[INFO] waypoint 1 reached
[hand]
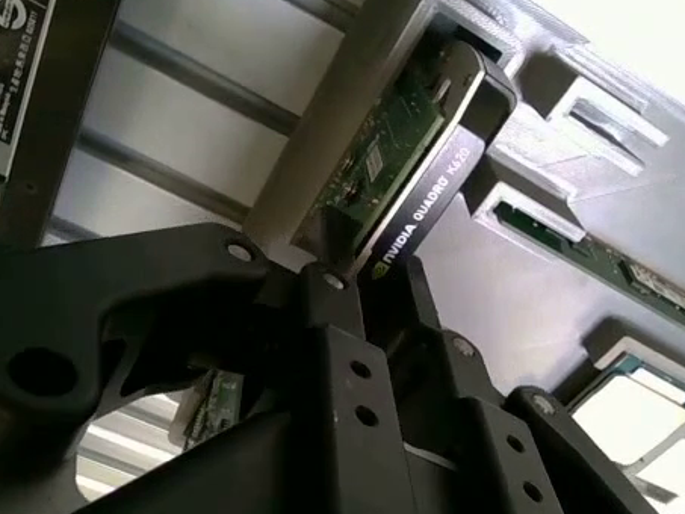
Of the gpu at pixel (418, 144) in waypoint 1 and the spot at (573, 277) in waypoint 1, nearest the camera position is the gpu at pixel (418, 144) in waypoint 1.
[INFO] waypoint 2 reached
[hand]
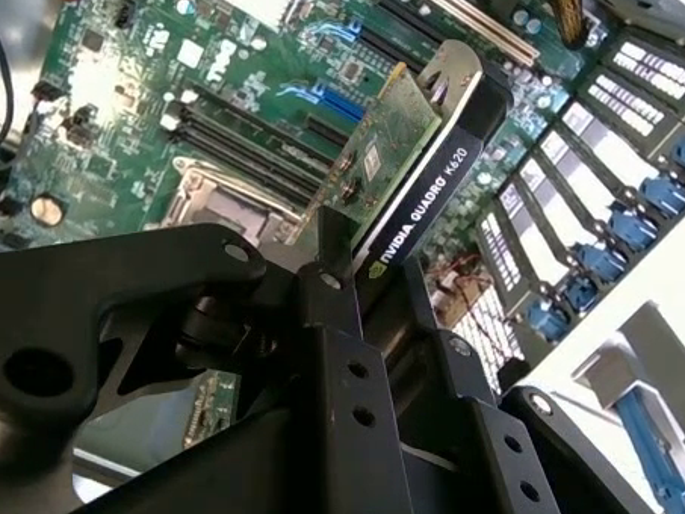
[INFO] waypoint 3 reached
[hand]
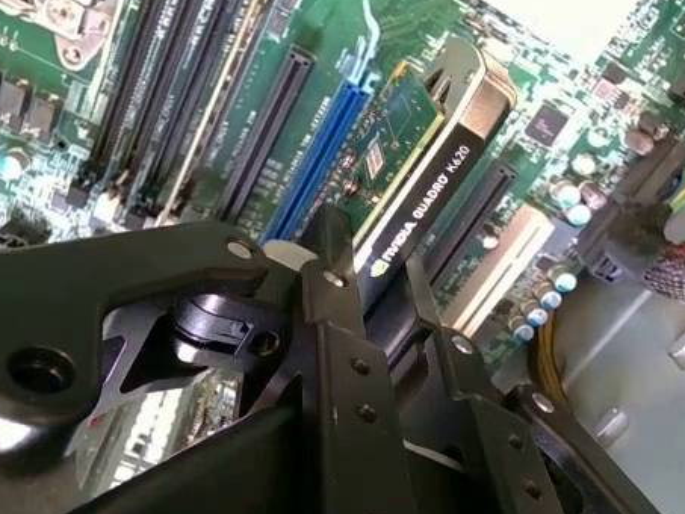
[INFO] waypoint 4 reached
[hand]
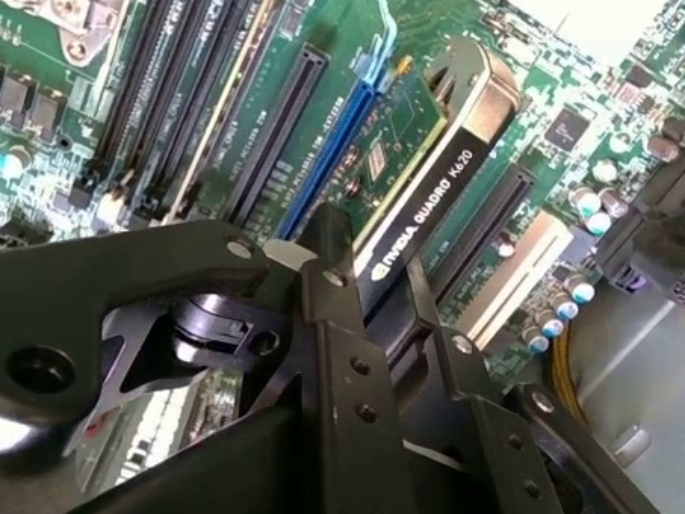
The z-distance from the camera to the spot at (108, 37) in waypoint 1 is 177 mm.
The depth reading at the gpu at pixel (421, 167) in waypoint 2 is 132 mm.
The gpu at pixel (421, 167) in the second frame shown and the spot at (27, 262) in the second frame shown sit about 82 mm from each other.
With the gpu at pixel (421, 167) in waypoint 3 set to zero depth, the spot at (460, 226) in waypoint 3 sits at 89 mm.
